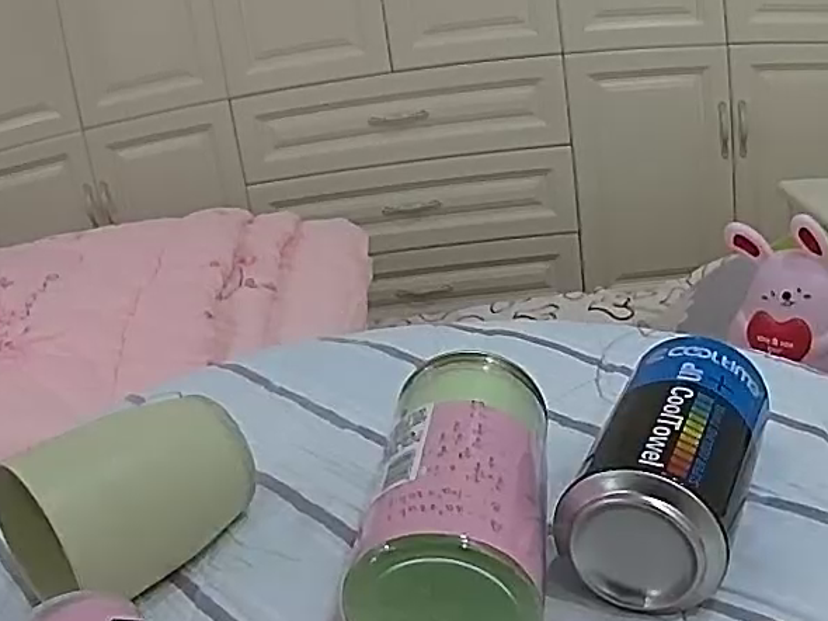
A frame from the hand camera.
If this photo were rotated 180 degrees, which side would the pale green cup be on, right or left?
right
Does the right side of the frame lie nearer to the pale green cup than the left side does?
no
